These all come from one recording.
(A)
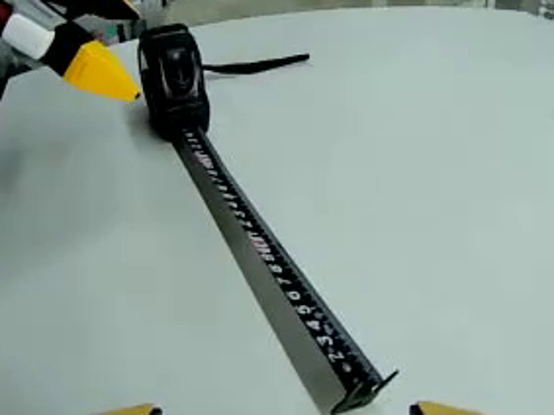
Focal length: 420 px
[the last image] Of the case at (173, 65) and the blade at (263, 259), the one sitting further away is the case.
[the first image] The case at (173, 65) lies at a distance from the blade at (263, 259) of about 0.181m.
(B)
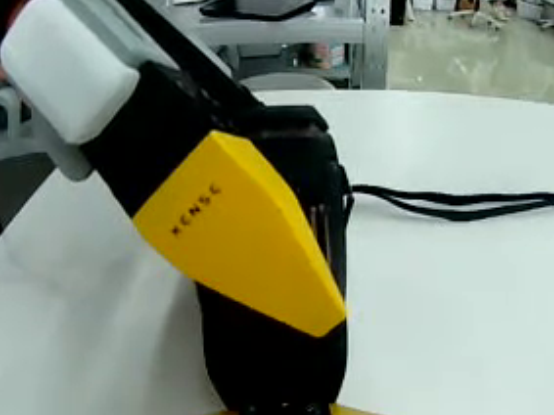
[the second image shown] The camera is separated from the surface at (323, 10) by 0.850m.
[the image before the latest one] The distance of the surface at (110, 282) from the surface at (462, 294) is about 0.202m.
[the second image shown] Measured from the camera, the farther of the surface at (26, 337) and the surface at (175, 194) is the surface at (26, 337).
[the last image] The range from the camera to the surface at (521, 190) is 0.235m.
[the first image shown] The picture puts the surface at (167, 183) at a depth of 0.294m.
